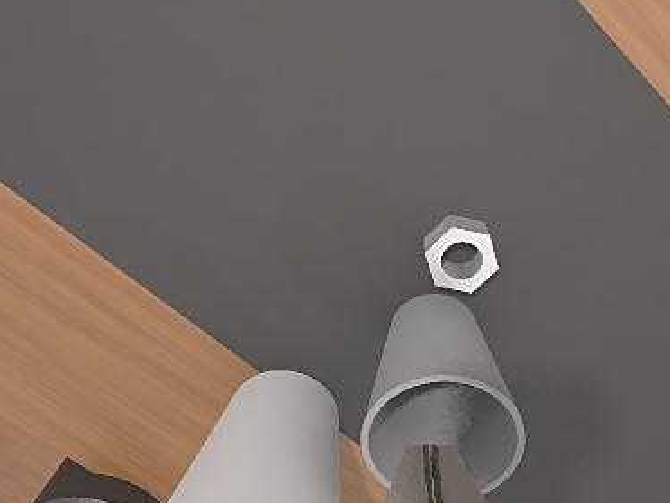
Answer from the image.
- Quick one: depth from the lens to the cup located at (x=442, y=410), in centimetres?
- The camera is 29.1 cm from the cup located at (x=442, y=410).
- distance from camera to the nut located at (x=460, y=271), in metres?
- Maybe 0.283 m.
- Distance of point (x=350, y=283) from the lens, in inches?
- 11.9 in from the camera.
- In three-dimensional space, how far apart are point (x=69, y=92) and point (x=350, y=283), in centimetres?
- 16.2 cm or so.
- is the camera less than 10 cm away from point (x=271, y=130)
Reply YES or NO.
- NO
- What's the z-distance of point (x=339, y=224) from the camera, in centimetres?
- Its depth is about 28.8 cm.
